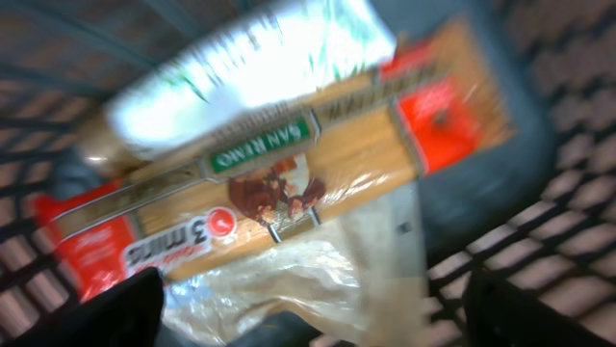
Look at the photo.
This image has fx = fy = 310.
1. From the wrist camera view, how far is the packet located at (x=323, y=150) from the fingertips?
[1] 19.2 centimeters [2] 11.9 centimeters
[2]
